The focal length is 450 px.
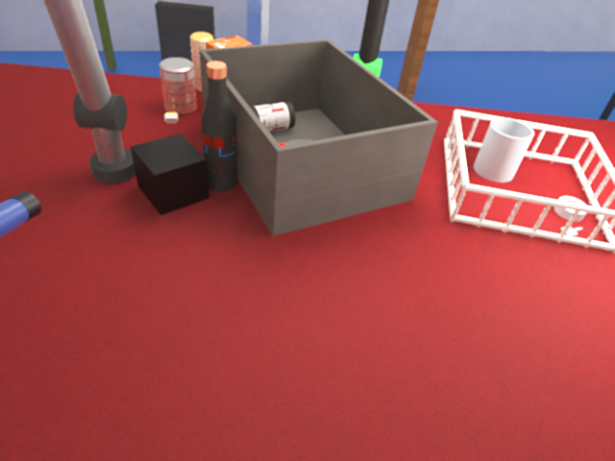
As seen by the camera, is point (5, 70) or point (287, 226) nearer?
point (287, 226)

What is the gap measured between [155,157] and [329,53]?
49.1 cm

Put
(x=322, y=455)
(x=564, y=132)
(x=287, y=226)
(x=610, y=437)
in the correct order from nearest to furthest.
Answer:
(x=322, y=455) < (x=610, y=437) < (x=287, y=226) < (x=564, y=132)

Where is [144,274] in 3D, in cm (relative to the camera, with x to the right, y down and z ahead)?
(-24.7, 6.6, 68.1)

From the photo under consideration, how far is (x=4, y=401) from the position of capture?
0.519 metres

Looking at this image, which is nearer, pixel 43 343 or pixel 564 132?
pixel 43 343

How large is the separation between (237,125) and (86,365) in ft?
1.493

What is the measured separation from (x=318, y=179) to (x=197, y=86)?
0.572 metres

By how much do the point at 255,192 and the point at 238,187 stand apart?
0.072m

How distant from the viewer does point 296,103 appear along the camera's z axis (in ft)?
3.570

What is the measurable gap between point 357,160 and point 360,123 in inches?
10.13

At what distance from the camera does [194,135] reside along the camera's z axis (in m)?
0.986

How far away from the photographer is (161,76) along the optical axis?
3.257 feet

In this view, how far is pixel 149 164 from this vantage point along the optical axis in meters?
0.744

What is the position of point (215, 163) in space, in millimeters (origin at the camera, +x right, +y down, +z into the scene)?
(-165, -120, 805)

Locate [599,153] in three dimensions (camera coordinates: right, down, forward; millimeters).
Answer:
(603, -160, 927)

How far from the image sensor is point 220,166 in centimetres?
80.9

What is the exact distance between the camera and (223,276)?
2.272ft

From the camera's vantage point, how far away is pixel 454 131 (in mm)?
986

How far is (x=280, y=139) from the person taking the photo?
1.001 metres

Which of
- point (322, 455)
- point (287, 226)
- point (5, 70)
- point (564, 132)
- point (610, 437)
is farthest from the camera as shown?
point (5, 70)

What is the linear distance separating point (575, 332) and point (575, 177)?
472mm

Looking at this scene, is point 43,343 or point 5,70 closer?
point 43,343
